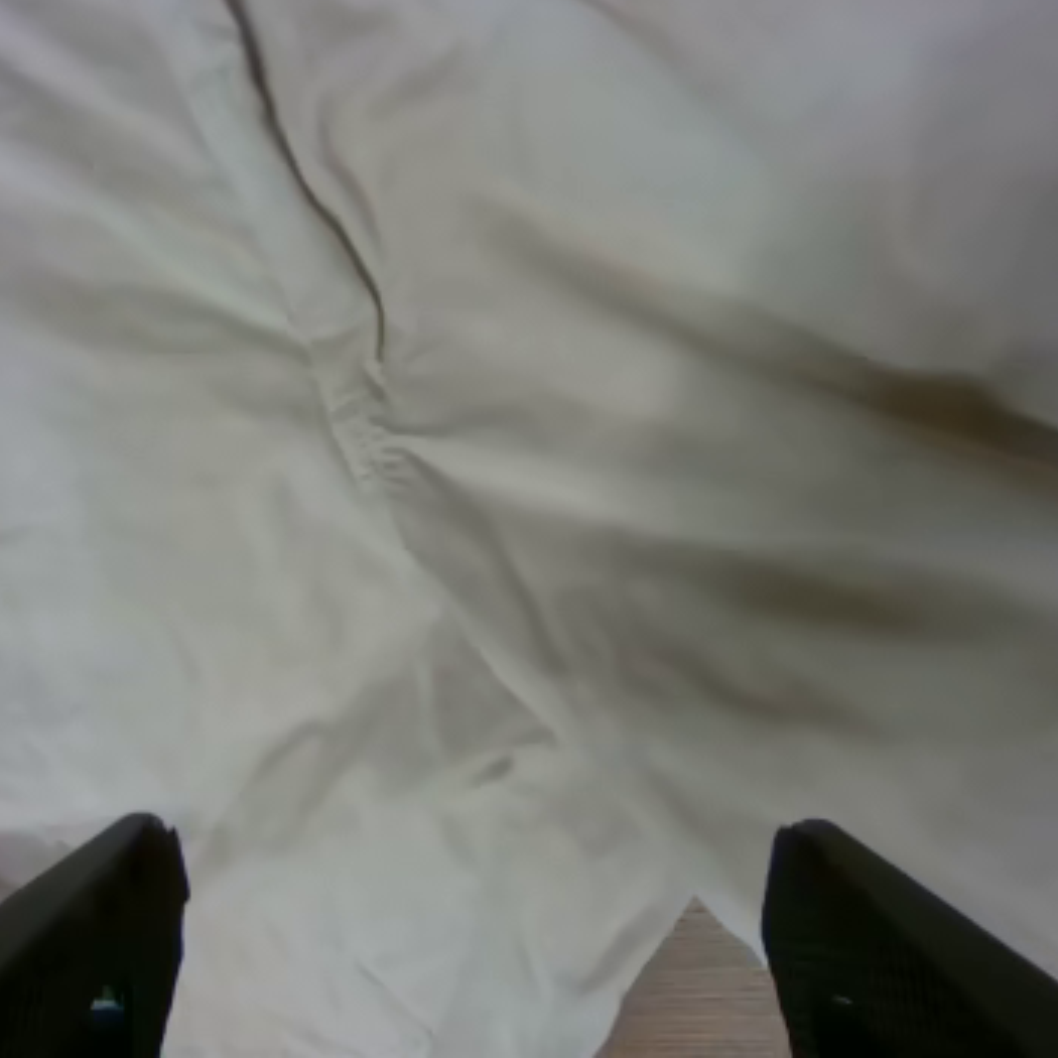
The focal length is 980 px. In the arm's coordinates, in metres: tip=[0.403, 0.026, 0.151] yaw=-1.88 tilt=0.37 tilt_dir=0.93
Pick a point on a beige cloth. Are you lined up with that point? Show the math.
Beige cloth: pixel (569, 424)
Going straight down, the gripper lands at: (700, 466)
Error right in the image ≈ -0.033 m
Error up in the image ≈ 0.007 m
Image right, in the arm's axes = (cos(yaw), sin(yaw)) = (cos(-1.88), sin(-1.88)) = (-0.304, -0.953)
Image up, in the arm's axes = (-sin(yaw), cos(yaw)) = (0.953, -0.304)
Move = error right × image right + error up × image up = -0.033 × (-0.304, -0.953) + 0.007 × (0.953, -0.304) = (0.017, 0.029) m
Goal = tip + move = (0.403, 0.026) + (0.017, 0.029) = (0.420, 0.055) m
Distance to move = √(0.017² + 0.029²) = 0.034 m
Lined up (within 0.02 m)? 0.034 ≥ 0.02, so no
